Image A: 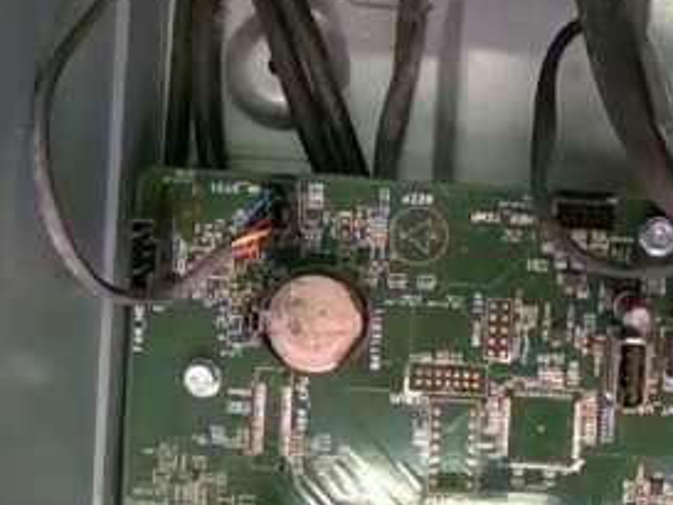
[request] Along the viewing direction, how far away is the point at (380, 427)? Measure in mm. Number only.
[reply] 211
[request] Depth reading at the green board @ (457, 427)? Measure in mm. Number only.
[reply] 208
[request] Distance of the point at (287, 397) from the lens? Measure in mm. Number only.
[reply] 214
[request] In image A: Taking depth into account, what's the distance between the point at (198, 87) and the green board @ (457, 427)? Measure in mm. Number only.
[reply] 95
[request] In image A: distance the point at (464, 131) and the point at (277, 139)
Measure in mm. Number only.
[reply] 43
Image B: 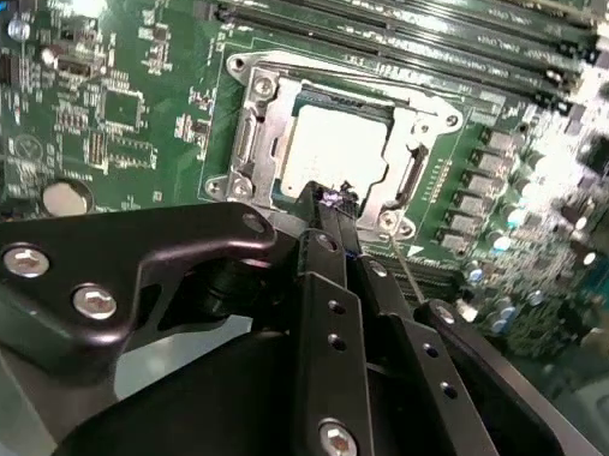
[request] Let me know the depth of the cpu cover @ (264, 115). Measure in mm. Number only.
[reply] 202
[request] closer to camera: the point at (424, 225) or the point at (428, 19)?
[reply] point at (428, 19)
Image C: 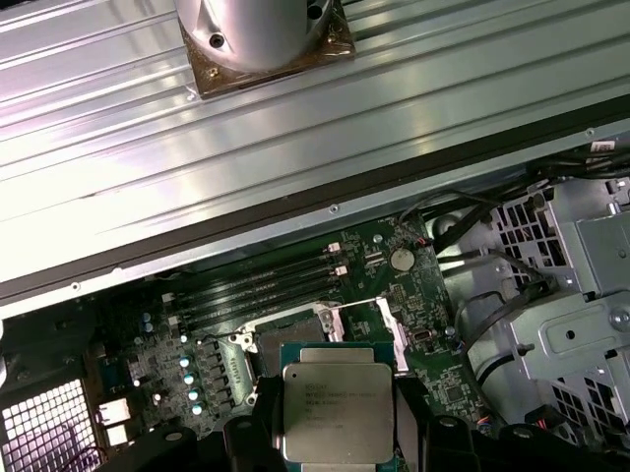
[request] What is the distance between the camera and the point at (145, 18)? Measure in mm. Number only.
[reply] 393
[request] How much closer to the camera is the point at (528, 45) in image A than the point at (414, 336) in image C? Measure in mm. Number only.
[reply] 120
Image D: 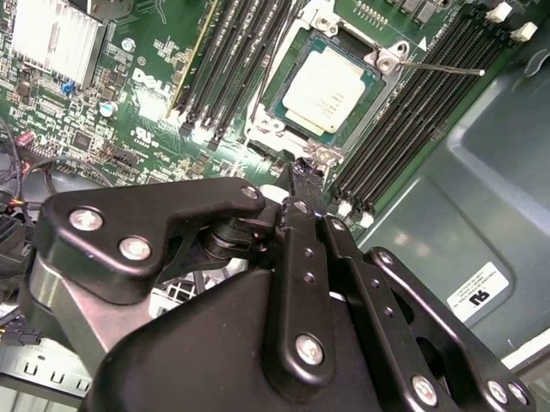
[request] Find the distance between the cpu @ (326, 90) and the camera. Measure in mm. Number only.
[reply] 215
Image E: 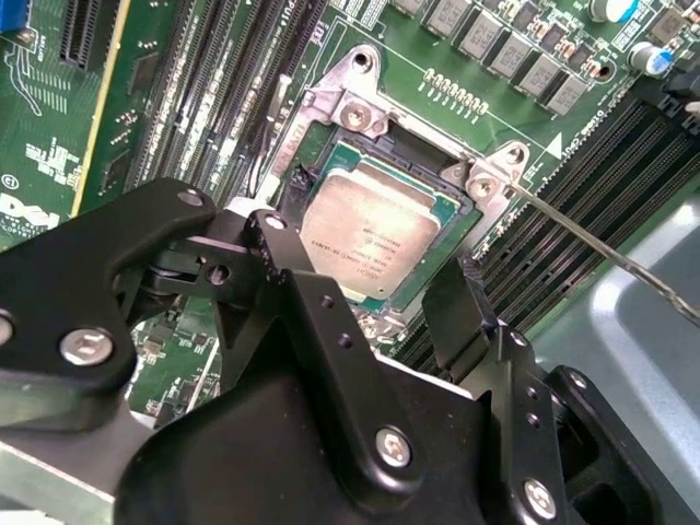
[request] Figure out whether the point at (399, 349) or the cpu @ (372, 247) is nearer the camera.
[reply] cpu @ (372, 247)
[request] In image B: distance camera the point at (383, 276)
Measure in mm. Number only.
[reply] 126
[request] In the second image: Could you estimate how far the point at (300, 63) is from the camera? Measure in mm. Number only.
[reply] 193
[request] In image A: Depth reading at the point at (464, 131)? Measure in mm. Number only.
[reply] 218
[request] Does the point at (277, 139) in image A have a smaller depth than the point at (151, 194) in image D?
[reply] no
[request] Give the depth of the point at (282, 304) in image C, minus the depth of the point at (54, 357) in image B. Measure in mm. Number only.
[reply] 275
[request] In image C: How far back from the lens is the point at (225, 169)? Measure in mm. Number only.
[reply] 375
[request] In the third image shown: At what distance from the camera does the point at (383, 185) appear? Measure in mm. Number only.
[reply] 198
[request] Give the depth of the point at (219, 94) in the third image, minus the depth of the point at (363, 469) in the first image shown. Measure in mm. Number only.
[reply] 167
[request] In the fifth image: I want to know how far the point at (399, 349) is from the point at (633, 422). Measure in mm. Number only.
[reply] 86
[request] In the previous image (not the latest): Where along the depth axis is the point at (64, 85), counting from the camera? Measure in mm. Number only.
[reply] 222
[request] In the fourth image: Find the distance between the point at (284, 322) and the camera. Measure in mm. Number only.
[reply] 67
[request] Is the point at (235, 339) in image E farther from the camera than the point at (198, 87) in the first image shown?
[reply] no
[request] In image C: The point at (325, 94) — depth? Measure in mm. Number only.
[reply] 378
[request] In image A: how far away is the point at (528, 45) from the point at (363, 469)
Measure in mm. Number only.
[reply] 100
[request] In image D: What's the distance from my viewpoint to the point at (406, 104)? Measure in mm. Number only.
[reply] 226
